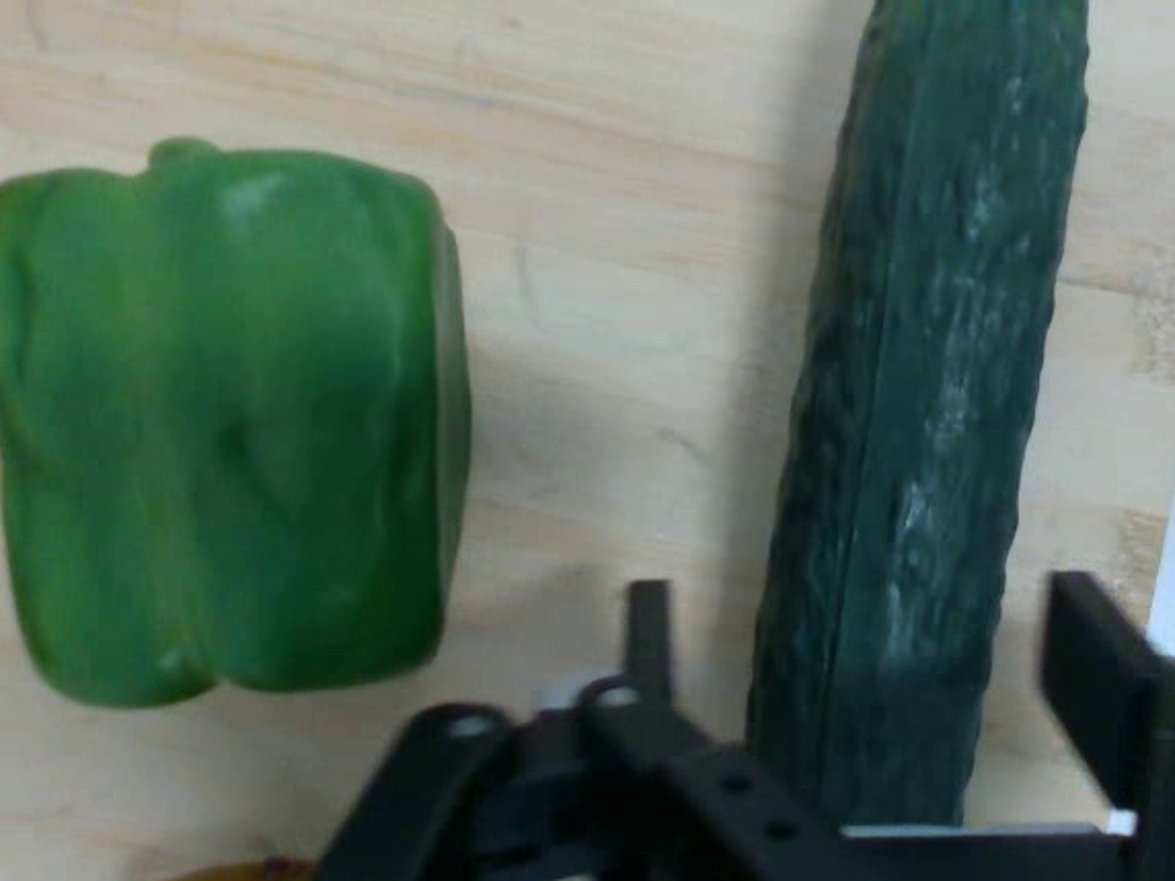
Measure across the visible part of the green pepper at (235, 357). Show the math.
True size ~ 7.1 cm
Endpoints: (235, 152), (235, 680)
Apparent size = 680 - 152 = 528 px
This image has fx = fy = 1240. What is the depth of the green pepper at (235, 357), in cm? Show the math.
Depth = focal length * true size / apparent size = 1240 * 7.1 / 528 = 16.7 cm
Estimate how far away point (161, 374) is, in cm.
16.6
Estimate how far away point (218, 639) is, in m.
0.168
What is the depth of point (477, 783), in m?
0.131
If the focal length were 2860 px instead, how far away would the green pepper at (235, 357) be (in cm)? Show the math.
Depth = focal length * true size / apparent size = 2860 * 7.1 / 528 = 38.5 cm
